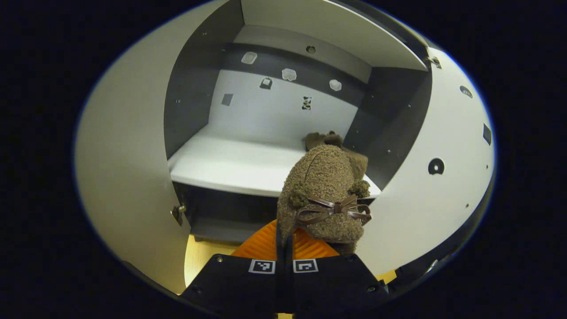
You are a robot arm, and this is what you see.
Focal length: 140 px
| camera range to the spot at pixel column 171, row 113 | 153 mm |
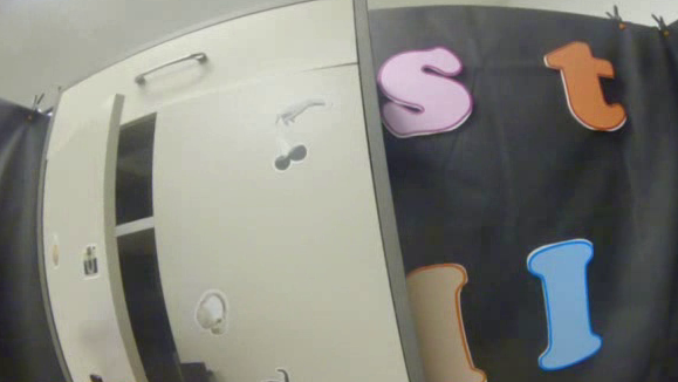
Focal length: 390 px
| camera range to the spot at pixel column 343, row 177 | 394 mm |
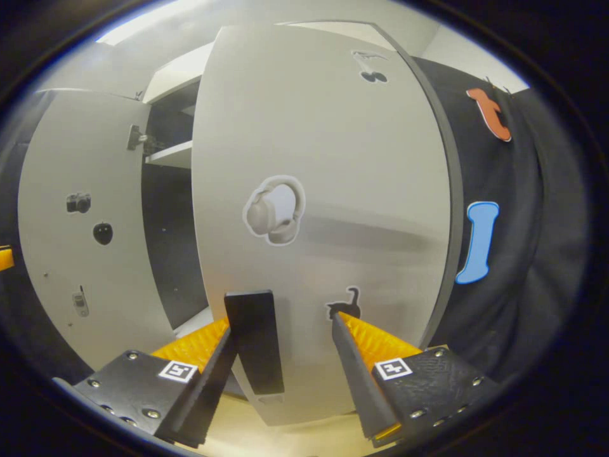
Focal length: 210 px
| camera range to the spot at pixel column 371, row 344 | 99 mm |
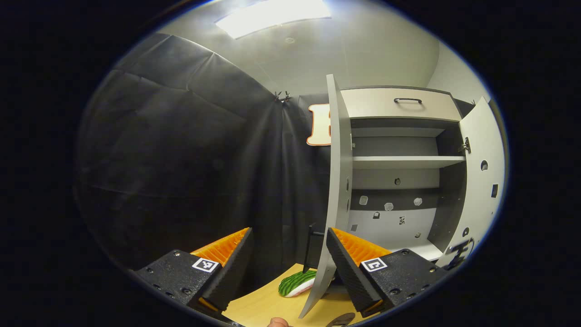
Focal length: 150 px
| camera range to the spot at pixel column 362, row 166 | 548 mm |
